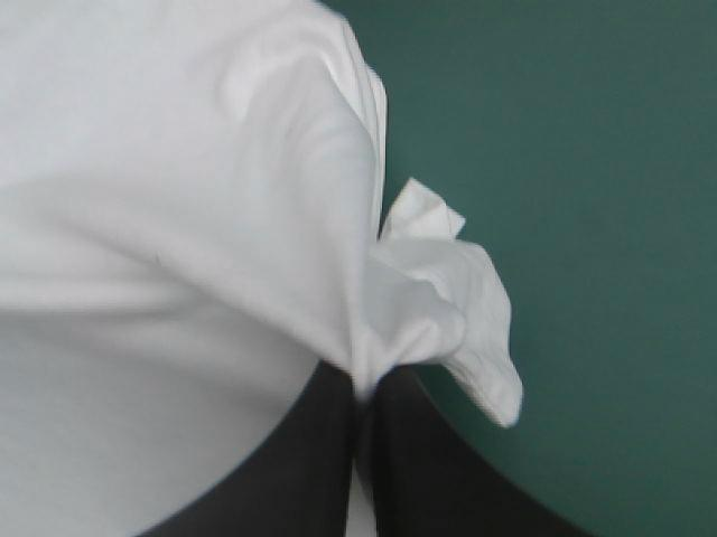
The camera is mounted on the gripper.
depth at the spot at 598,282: 0.283 metres
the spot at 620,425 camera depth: 0.279 metres
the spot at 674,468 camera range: 0.274 metres
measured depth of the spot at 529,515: 0.063 metres
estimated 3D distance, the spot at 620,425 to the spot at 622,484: 0.029 metres
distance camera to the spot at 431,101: 0.299 metres
